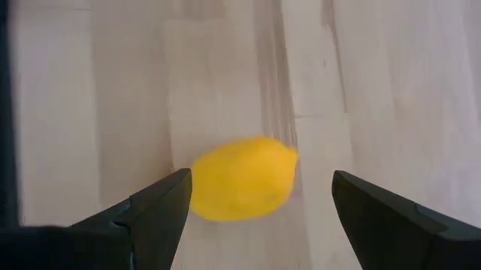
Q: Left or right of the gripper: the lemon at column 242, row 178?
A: Left
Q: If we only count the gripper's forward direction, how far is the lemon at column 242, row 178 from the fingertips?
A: 2.7cm
